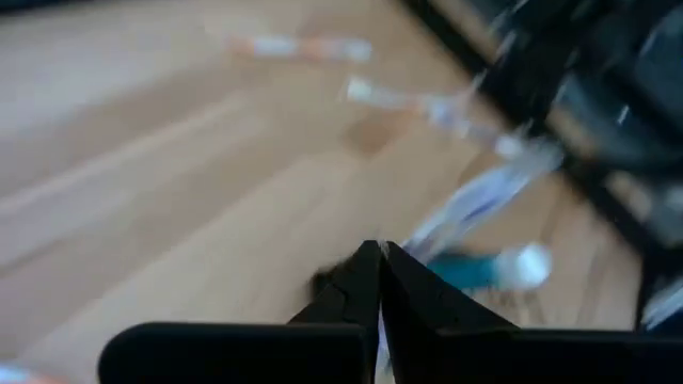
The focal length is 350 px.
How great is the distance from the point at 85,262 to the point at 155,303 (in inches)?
2.19

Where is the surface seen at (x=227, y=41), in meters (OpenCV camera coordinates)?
(-0.131, -0.174, 0.385)

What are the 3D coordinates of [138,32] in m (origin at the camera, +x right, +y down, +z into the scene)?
(-0.206, -0.162, 0.340)

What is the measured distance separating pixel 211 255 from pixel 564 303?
0.437 m

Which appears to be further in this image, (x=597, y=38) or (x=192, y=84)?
(x=597, y=38)

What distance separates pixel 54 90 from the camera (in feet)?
0.929

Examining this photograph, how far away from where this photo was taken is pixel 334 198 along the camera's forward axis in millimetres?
360

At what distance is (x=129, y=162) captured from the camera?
28.5cm

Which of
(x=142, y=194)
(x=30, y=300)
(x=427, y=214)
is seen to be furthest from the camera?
(x=427, y=214)

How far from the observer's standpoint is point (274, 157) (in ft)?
1.145

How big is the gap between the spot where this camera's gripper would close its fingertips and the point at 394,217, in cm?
27.8

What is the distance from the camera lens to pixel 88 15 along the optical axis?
1.062 ft

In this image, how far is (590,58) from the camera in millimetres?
467

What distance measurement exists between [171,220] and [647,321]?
0.640m

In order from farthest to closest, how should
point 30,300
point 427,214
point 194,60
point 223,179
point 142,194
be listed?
1. point 427,214
2. point 194,60
3. point 223,179
4. point 142,194
5. point 30,300

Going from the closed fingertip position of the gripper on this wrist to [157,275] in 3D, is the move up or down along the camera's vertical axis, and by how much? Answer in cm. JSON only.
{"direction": "down", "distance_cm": 4.2}

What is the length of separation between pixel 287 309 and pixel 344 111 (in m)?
0.241

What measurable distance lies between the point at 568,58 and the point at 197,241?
1.744 ft

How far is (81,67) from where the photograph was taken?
0.987 ft

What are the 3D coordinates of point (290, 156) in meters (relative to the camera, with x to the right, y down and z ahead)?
(-0.056, -0.041, 0.358)

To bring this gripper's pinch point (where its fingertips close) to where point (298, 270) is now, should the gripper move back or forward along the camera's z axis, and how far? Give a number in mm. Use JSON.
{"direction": "forward", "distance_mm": 201}

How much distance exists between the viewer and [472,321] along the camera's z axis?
5.9 cm

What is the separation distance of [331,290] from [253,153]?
0.951 ft

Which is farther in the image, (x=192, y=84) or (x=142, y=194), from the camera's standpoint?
(x=192, y=84)

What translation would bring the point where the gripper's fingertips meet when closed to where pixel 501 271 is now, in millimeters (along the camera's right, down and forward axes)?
(91, 30, 112)

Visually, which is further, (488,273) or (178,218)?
(178,218)

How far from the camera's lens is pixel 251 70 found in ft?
1.255
